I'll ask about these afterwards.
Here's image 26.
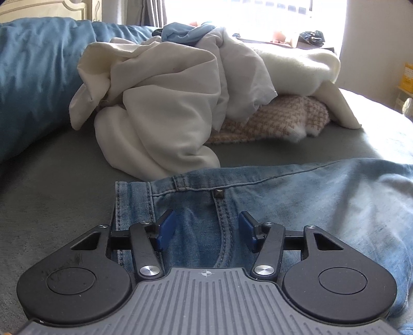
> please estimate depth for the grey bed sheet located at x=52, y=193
About 0.184 m.
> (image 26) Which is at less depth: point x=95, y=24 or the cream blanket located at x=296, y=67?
The cream blanket located at x=296, y=67 is the nearer one.
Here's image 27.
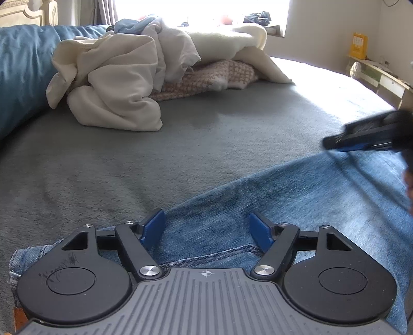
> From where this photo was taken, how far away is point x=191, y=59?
0.306 m or so.
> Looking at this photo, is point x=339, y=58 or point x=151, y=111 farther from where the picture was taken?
Point x=339, y=58, it's more distant.
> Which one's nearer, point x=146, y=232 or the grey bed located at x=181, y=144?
Going with point x=146, y=232.
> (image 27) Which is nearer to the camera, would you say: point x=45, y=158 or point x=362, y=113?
Point x=45, y=158 is in front.
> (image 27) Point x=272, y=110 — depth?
That's 0.327 m.
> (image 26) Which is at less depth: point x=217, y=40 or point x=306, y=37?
That would be point x=217, y=40.
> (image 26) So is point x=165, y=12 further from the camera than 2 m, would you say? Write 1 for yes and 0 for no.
0
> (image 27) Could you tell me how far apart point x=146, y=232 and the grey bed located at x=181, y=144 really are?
About 0.152 m apart.
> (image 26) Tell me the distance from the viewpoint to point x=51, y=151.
0.243 m or so.
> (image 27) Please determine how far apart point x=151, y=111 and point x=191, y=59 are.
Around 0.129 m, point to point.
